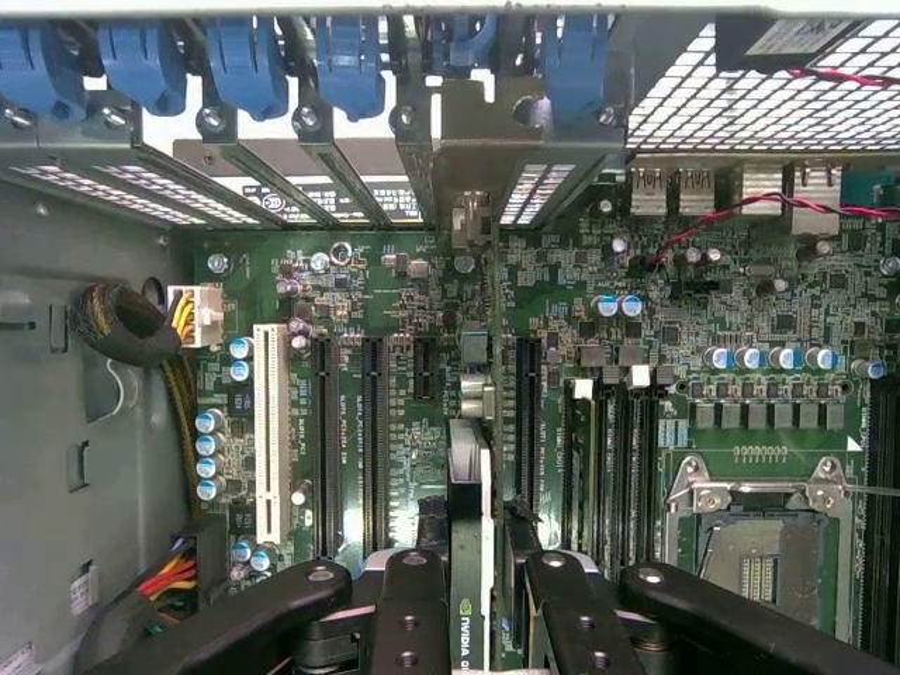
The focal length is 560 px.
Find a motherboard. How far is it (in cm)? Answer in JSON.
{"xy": [677, 411], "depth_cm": 22.4}
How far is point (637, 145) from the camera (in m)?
0.18
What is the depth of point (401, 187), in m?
0.16
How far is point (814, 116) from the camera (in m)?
0.15
